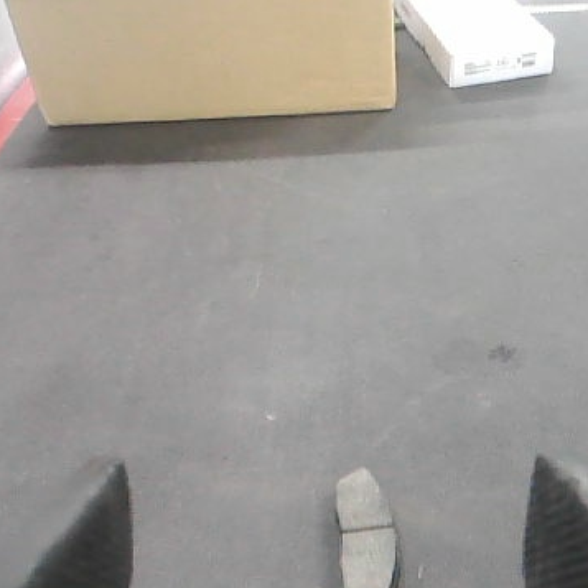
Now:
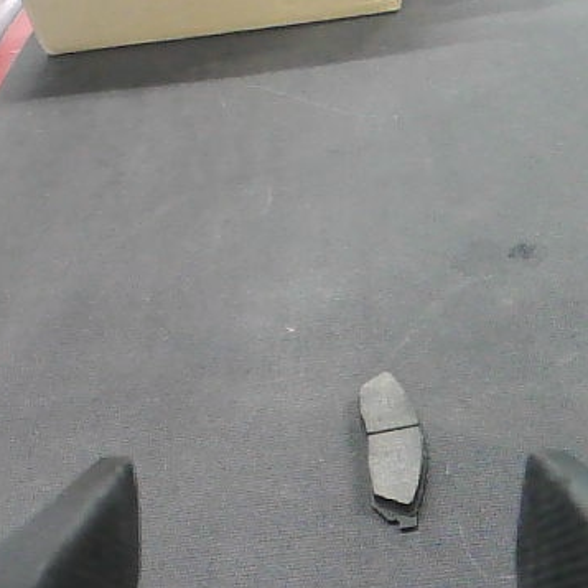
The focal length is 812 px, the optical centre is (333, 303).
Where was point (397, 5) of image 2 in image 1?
[392, 104]
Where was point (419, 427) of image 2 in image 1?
[393, 528]
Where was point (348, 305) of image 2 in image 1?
[329, 396]
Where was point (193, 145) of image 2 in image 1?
[185, 225]
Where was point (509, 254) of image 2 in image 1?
[489, 355]
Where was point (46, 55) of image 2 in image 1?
[47, 125]
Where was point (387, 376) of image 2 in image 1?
[364, 472]
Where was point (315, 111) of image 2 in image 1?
[307, 199]
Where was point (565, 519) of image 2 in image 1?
on the gripper
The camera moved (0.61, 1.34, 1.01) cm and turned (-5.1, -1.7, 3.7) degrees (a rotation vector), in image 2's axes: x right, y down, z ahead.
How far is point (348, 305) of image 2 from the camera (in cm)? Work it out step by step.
Match in image 1: (329, 396)
Lens distortion: small
Without the rotation = (329, 396) rotated by (5.1, 1.7, -3.7) degrees = (357, 323)
Shift in y = 323 − 305 = 18 px
Pixels from centre = 323 − 303 = 20 px
Depth = (focal length × move down − pixels from centre × move ahead) / shift = (812 × 1.34 − 20 × 1.01) / 18 = (1088.08 − 20.2) / 18 = 1067.88 / 18 = 59.3 cm
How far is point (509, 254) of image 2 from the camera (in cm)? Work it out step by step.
Match in image 1: (489, 355)
Lens distortion: small
Without the rotation = (489, 355) rotated by (5.1, 1.7, -3.7) degrees = (515, 272)
Shift in y = 272 − 254 = 18 px
Pixels from centre = 272 − 303 = -31 px
Depth = (focal length × move down − pixels from centre × move ahead) / shift = (812 × 1.34 − (-31) × 1.01) / 18 = (1088.08 − (-31.31)) / 18 = 1119.39 / 18 = 62.2 cm
